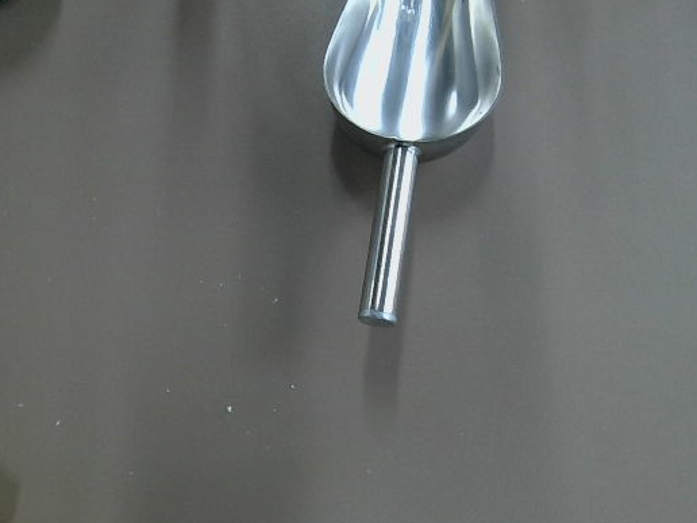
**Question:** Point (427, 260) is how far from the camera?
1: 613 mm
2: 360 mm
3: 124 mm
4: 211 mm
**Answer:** 2

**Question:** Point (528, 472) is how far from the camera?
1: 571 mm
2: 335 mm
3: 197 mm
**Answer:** 2

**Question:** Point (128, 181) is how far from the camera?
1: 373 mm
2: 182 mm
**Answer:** 1

